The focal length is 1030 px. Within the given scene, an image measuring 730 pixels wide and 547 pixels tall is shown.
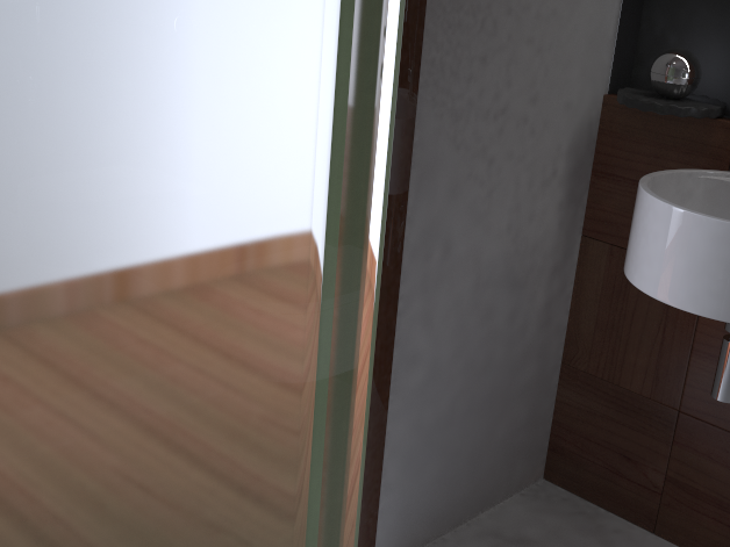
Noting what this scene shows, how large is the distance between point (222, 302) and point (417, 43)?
1238mm

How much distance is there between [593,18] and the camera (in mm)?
2093

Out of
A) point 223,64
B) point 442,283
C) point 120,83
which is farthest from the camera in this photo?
point 442,283

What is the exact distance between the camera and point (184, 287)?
557mm

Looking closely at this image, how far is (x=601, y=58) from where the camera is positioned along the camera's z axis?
2160 mm

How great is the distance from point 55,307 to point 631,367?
194 centimetres

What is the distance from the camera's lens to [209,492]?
0.62 metres

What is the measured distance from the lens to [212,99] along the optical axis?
1.75 ft

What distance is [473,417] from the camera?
221 cm

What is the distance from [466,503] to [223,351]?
70.7 inches

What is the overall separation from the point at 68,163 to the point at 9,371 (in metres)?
0.10

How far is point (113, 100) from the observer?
0.49 meters

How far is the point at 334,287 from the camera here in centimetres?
64

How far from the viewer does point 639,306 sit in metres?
2.24

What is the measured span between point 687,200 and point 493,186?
1.24 feet

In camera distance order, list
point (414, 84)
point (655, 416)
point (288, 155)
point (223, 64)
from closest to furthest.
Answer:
1. point (223, 64)
2. point (288, 155)
3. point (414, 84)
4. point (655, 416)

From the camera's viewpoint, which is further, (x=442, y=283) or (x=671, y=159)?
(x=671, y=159)

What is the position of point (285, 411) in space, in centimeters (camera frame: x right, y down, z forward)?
(-5, 9, 64)

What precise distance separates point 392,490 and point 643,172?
85 centimetres

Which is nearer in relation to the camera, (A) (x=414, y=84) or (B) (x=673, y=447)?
(A) (x=414, y=84)

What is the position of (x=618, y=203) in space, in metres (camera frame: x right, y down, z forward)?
(0.55, -0.15, 2.23)

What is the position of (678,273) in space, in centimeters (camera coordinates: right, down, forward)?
(52, 0, 170)
